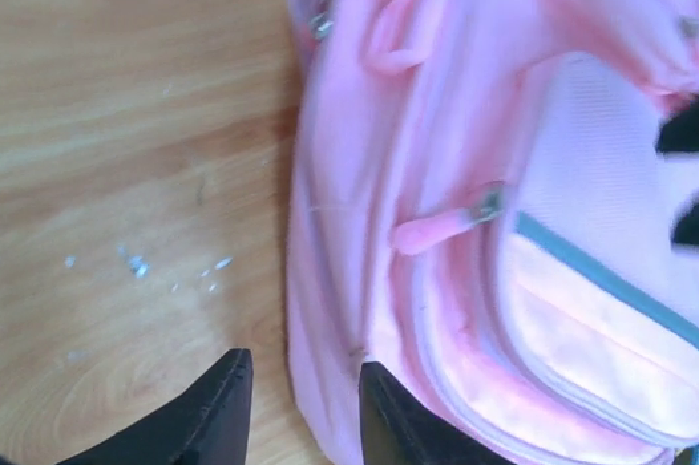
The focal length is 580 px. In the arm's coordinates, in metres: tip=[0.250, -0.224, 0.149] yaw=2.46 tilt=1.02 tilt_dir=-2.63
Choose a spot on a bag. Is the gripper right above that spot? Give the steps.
Bag: at (489, 271)
Where the gripper would land: (157, 345)
Error right in the picture ≈ 0.101 m
Error up in the picture ≈ 0.032 m
Picture right, in the arm's axes = (cos(yaw), sin(yaw)) = (cos(2.46), sin(2.46)) = (-0.777, 0.630)
Picture up, in the arm's axes = (-sin(yaw), cos(yaw)) = (-0.630, -0.777)
Move = error right × picture right + error up × picture up = 0.101 × (-0.777, 0.630) + 0.032 × (-0.630, -0.777) = (-0.099, 0.039) m
Goal = tip + move = (0.250, -0.224) + (-0.099, 0.039) = (0.151, -0.185) m
Distance to move = √((-0.099)² + 0.039²) = 0.106 m
Lined up (within 0.02 m)? 0.106 ≥ 0.02, so no
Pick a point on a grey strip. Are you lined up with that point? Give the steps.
Grey strip: at (533, 230)
Where the gripper would land: (157, 345)
Error right in the picture ≈ 0.123 m
Error up in the picture ≈ 0.051 m
Picture right, in the arm's axes = (cos(yaw), sin(yaw)) = (cos(2.46), sin(2.46)) = (-0.777, 0.630)
Picture up, in the arm's axes = (-sin(yaw), cos(yaw)) = (-0.630, -0.777)
Move = error right × picture right + error up × picture up = 0.123 × (-0.777, 0.630) + 0.051 × (-0.630, -0.777) = (-0.128, 0.038) m
Goal = tip + move = (0.250, -0.224) + (-0.128, 0.038) = (0.122, -0.186) m
Distance to move = √((-0.128)² + 0.038²) = 0.134 m
Lined up (within 0.02 m)? 0.134 ≥ 0.02, so no
